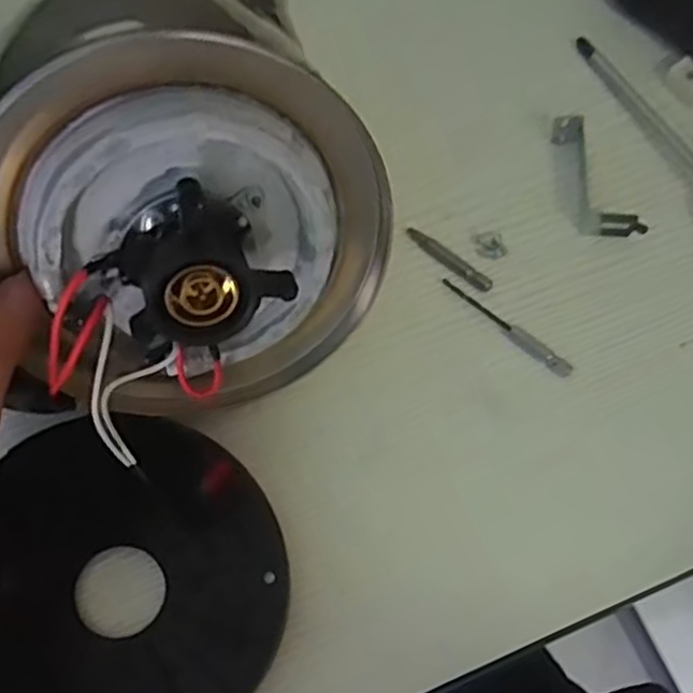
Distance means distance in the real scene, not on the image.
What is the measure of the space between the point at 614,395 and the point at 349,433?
0.390 ft

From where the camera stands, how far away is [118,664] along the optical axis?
28.5 centimetres

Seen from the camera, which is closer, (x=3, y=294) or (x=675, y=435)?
(x=3, y=294)

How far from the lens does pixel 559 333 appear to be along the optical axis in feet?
1.13

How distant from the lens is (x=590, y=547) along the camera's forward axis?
295mm

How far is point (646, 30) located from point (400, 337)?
207 millimetres

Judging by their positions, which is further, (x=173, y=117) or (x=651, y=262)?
(x=651, y=262)

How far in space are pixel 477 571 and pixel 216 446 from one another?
0.404 feet

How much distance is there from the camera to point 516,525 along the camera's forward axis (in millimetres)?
305

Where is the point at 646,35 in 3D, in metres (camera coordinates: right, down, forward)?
(0.150, -0.147, 0.410)

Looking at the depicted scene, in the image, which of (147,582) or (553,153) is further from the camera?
(553,153)

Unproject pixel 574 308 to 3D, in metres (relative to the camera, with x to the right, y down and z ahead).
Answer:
(0.106, -0.014, 0.351)

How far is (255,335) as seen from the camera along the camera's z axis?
30.5 centimetres

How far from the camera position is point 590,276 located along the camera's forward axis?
0.36 metres

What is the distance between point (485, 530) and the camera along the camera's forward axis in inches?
12.08

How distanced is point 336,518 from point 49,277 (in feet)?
0.47

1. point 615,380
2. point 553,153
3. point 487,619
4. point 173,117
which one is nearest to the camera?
point 173,117

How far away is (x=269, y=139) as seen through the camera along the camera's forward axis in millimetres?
256

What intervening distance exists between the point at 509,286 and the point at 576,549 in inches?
5.00

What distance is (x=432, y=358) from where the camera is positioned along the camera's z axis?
33.6 centimetres

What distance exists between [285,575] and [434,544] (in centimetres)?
6.6

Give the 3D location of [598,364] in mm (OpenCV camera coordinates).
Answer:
(114, 11, 335)

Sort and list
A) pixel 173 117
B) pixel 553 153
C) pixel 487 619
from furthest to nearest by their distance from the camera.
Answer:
pixel 553 153 > pixel 487 619 > pixel 173 117
